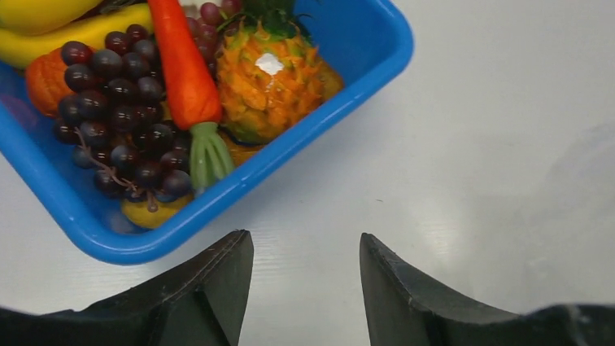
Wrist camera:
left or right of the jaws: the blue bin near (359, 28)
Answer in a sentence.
Compared with the jaws, the blue bin near (359, 28) is off to the right.
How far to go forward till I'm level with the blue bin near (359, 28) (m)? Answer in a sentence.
The approach depth from the fingertips to the blue bin near (359, 28) is about 0.254m.
